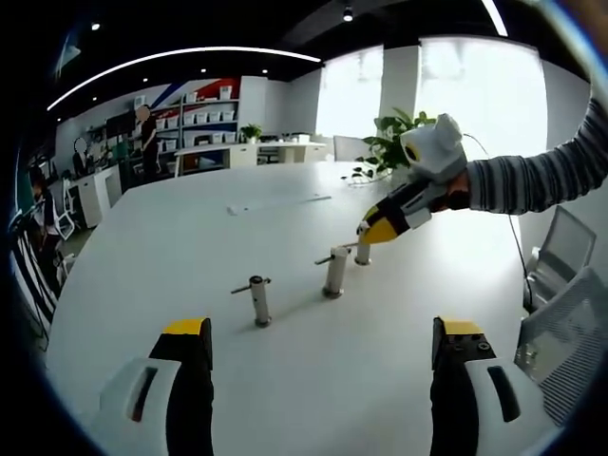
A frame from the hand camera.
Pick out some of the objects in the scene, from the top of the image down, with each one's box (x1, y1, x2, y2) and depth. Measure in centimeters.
white storage bin: [219, 86, 232, 100], 374.9 cm
green potted plant: [352, 107, 436, 180], 74.3 cm
white storage bin: [209, 111, 220, 123], 388.7 cm
white storage bin: [196, 112, 208, 124], 372.1 cm
white storage bin: [167, 116, 178, 128], 334.2 cm
green potted plant: [240, 124, 262, 143], 286.4 cm
white storage bin: [224, 132, 237, 143], 433.3 cm
gray mesh chair: [333, 136, 372, 162], 169.4 cm
white desk: [174, 142, 326, 178], 252.3 cm
metal cylinder post: [354, 221, 371, 266], 30.6 cm

